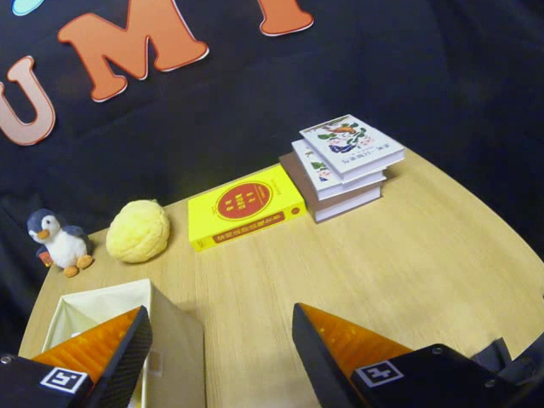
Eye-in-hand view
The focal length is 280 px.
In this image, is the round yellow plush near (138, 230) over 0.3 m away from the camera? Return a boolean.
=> true
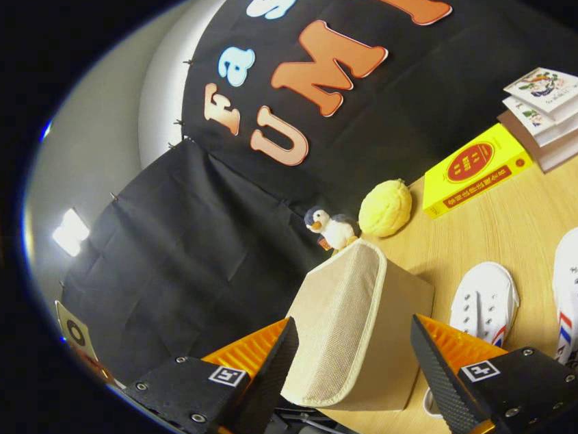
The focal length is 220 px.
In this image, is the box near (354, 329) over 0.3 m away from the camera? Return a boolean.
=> false
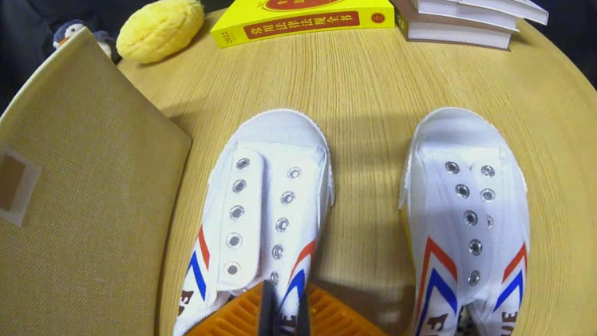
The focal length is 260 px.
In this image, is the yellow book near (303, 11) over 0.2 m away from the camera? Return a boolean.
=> true
